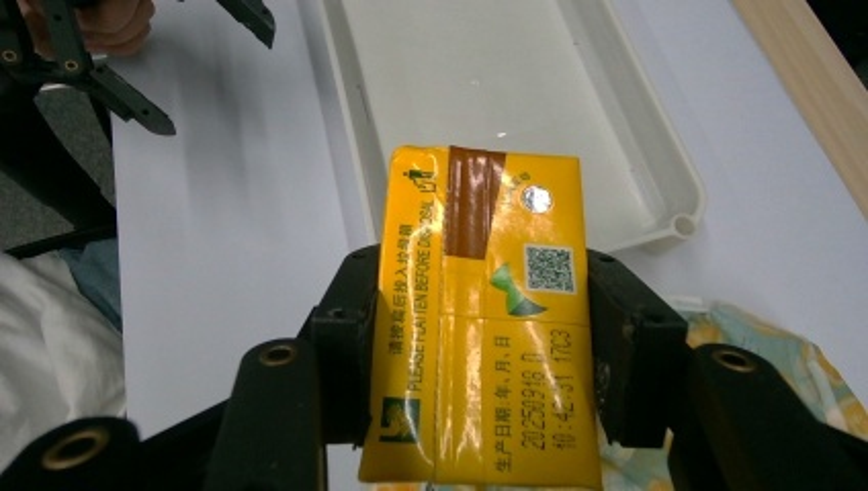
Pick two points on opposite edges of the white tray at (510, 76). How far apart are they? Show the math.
Real size: about 23.4 cm
Opposite edges: (328, 125), (668, 125)
Apparent size = 668 - 328 = 340 px
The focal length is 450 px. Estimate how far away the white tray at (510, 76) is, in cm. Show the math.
Depth = focal length * real size / apparent size = 450 * 23.4 / 340 = 31.0 cm
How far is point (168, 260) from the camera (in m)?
0.294
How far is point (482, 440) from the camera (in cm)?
7.4
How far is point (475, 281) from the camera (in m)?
0.084
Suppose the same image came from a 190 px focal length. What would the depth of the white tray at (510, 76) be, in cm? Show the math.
Depth = focal length * real size / apparent size = 190 * 23.4 / 340 = 13.1 cm
